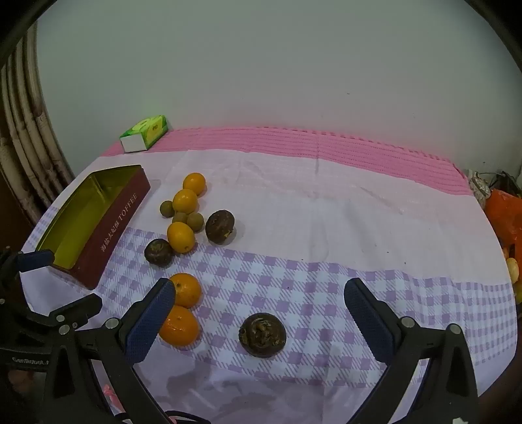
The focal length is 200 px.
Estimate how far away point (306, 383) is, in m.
0.136
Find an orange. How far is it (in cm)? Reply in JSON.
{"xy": [180, 328], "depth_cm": 14.9}
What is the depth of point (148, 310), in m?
0.072
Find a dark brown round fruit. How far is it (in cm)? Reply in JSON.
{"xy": [220, 222], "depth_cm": 23.9}
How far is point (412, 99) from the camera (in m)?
0.329
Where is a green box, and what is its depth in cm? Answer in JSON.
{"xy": [138, 139], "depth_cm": 44.9}
